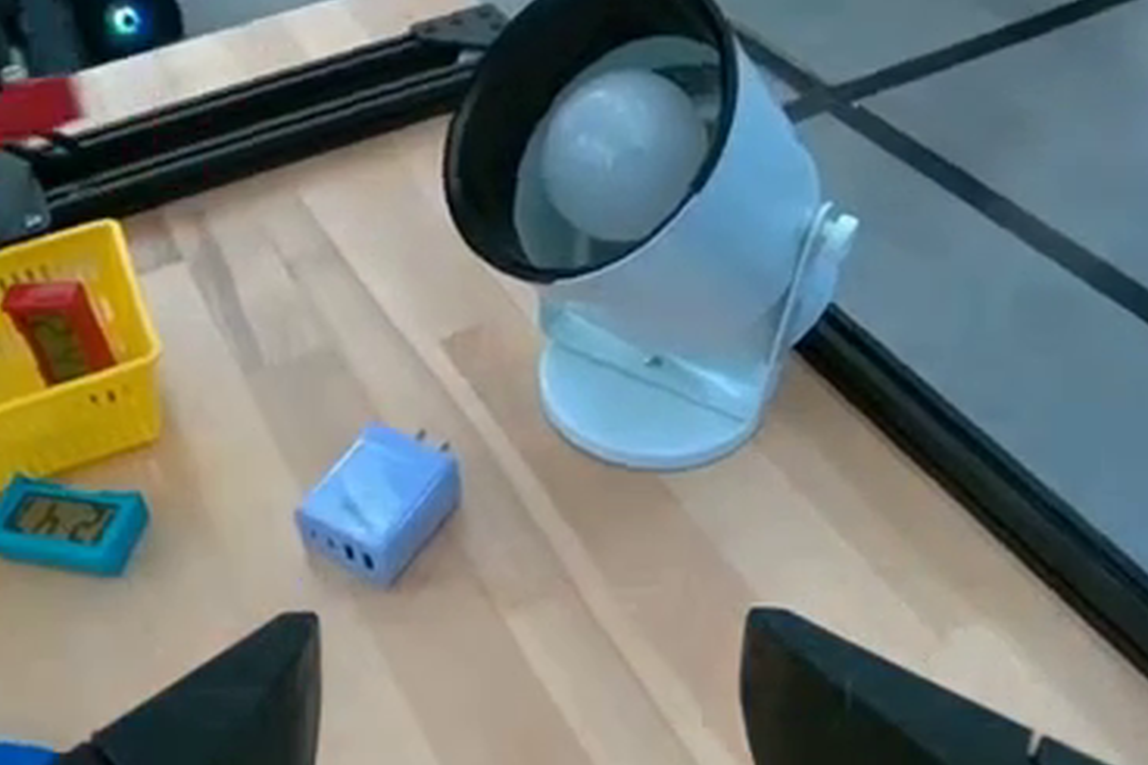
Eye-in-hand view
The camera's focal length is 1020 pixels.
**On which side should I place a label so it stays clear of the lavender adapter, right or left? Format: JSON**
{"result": "right"}

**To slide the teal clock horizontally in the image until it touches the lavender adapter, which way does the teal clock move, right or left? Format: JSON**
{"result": "right"}

